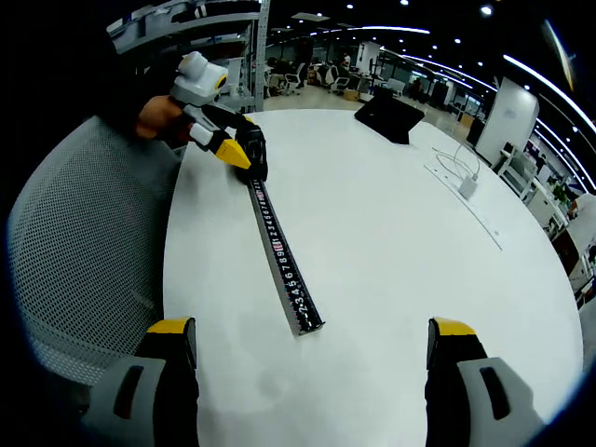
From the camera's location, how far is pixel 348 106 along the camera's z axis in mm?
3444

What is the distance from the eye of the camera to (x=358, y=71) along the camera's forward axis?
4135 millimetres

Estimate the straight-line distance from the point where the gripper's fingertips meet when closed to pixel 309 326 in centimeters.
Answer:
4.8

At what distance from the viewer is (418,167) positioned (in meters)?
0.44

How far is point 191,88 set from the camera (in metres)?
0.19

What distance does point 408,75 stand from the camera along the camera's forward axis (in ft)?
13.28

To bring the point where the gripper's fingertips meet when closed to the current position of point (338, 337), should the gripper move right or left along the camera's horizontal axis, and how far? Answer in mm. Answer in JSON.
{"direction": "right", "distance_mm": 29}

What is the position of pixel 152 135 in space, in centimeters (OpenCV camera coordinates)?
(-25.0, -15.3, 22.3)

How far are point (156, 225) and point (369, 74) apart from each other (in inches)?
240.48

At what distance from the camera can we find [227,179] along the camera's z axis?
32.3cm

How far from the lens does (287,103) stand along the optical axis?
317.3 cm

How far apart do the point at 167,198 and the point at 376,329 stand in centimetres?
38.5

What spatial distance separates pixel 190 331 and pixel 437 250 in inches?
12.55

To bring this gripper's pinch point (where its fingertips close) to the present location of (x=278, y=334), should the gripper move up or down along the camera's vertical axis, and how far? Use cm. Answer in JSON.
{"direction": "down", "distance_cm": 4.1}

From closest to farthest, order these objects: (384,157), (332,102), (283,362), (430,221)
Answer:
(283,362), (430,221), (384,157), (332,102)

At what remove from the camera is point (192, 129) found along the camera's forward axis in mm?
214

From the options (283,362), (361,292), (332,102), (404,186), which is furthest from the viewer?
(332,102)

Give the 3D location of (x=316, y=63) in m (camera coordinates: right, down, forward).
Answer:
(0.303, -4.812, 4.254)

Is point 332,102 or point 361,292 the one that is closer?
point 361,292

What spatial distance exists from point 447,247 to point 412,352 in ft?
0.62

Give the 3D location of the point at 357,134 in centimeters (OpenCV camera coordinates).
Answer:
(14.9, -27.6, 51.5)

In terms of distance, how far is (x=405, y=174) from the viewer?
0.39 m

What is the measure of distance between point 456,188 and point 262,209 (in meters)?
0.48

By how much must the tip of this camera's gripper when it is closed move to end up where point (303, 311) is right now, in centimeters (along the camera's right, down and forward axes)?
(-0.6, 1.5, 4.9)

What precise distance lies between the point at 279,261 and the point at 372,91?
5.57 metres

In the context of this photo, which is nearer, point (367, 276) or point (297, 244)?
point (367, 276)

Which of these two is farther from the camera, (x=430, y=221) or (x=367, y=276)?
(x=430, y=221)
